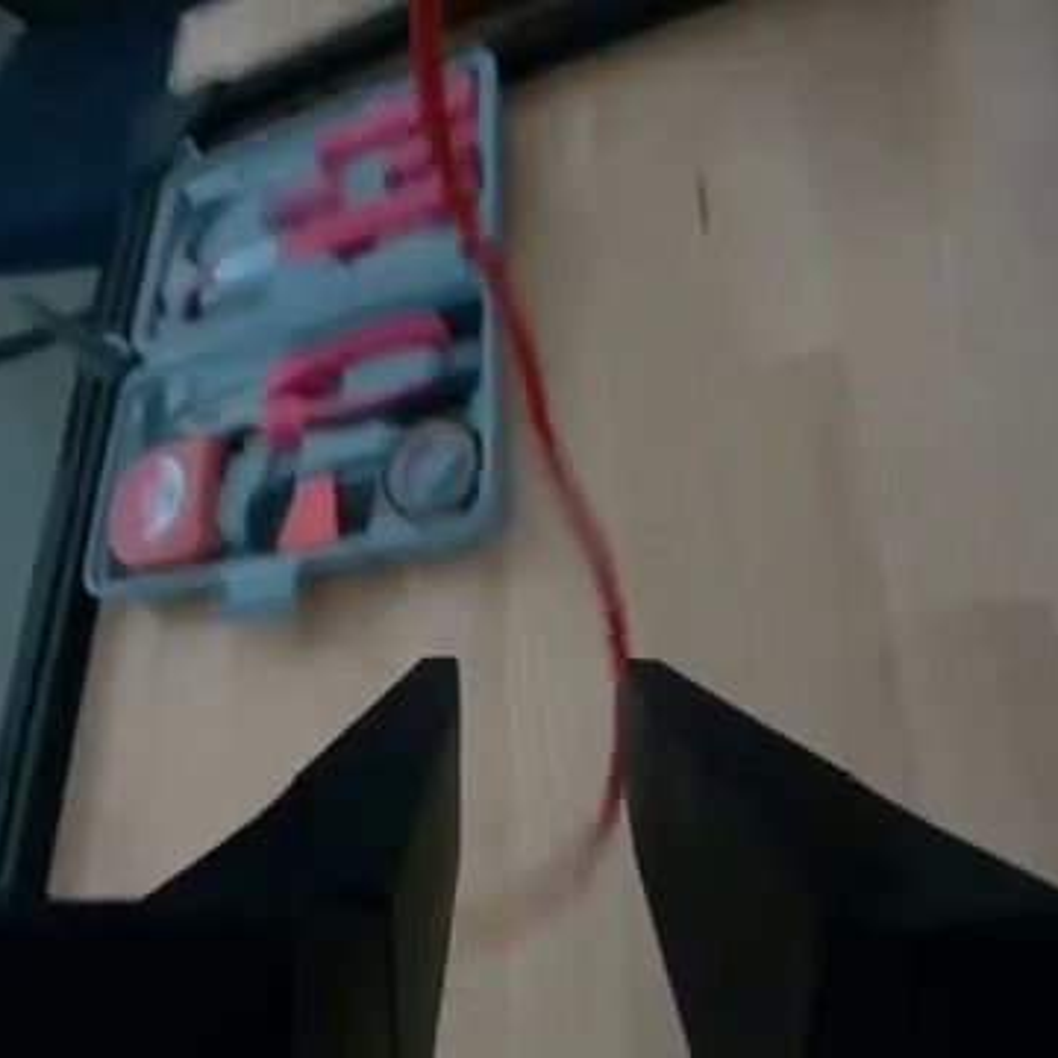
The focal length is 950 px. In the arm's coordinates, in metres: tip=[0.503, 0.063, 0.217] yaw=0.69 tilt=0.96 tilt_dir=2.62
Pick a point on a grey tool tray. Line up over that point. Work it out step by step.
Grey tool tray: pixel (295, 383)
Spot straight below the gripper: (823, 933)
Gap right in the image ≈ -0.177 m
Gap up in the image ≈ 0.233 m
Image right, in the arm's axes = (cos(yaw), sin(yaw)) = (cos(0.69), sin(0.69)) = (0.771, 0.637)
Image up, in the arm's axes = (-sin(yaw), cos(yaw)) = (-0.637, 0.771)
Move = gap right × image right + gap up × image up = -0.177 × (0.771, 0.637) + 0.233 × (-0.637, 0.771) = (-0.285, 0.067) m
Goal = tip + move = (0.503, 0.063) + (-0.285, 0.067) = (0.218, 0.130) m
Length of the move = √((-0.285)² + 0.067²) = 0.293 m
Lined up before the move (within 0.02 m)? 0.293 ≥ 0.02, so no
